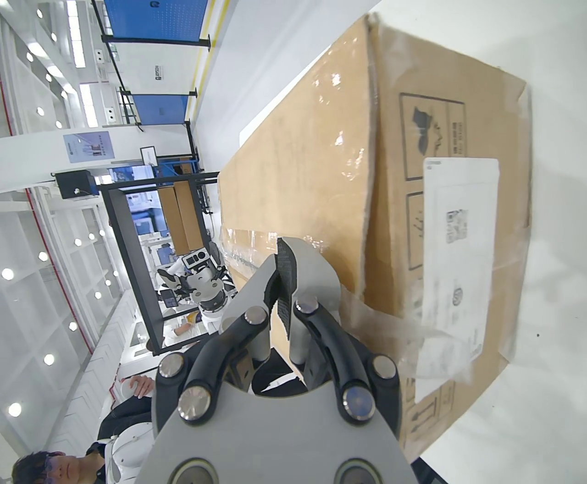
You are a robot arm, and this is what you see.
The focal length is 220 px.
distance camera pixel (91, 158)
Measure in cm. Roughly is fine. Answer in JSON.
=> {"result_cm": 295}
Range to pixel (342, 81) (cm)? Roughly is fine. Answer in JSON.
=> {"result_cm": 10}
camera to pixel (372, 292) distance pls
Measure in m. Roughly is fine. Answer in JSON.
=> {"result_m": 0.12}
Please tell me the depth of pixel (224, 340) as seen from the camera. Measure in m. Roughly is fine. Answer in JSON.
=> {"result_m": 0.07}
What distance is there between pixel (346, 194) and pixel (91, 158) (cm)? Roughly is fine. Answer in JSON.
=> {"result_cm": 416}
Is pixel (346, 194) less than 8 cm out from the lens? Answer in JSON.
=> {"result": false}
